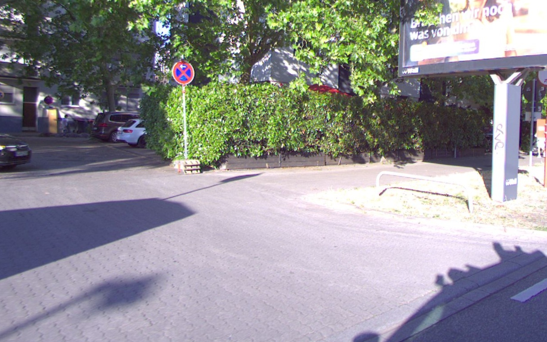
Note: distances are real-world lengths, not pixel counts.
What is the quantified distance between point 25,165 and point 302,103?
8.34 m

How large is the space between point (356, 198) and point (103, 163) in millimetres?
9345

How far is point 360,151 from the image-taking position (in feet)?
55.1

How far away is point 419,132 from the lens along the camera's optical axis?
702 inches

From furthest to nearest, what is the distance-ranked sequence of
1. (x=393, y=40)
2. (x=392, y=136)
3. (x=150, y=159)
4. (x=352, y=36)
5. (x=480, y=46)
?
(x=392, y=136) → (x=150, y=159) → (x=393, y=40) → (x=352, y=36) → (x=480, y=46)

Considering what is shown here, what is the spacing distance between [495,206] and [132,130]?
57.1ft

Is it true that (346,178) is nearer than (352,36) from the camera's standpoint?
No

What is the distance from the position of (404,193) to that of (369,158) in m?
7.75

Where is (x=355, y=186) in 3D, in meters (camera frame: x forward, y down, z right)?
(9.52, 0.31, 1.76)

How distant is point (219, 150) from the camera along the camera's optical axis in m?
12.1

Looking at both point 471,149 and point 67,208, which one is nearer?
point 67,208

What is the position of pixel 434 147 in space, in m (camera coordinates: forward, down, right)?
(19.68, -1.01, 7.25)

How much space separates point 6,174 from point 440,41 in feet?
34.8

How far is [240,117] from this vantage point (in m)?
14.4

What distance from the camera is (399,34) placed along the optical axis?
10500mm

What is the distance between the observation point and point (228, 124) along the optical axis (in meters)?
11.7

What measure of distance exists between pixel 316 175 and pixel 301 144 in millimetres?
2201

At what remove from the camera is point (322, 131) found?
14.5 meters

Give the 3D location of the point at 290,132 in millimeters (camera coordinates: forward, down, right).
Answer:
(13062, -1088, 512)

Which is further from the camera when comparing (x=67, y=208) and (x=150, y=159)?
(x=150, y=159)

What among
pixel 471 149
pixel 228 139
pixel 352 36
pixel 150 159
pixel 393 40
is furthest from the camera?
pixel 471 149

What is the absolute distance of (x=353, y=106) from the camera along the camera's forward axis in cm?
1439

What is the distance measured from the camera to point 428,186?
972cm
